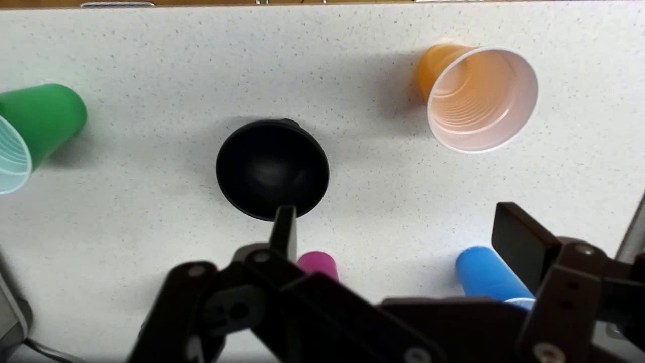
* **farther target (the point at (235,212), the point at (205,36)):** the point at (235,212)
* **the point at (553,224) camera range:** 0.51 m
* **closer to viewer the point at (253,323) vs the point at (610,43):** the point at (253,323)
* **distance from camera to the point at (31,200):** 0.49 m
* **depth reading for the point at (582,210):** 0.50 m
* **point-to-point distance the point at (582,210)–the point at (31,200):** 0.74 m
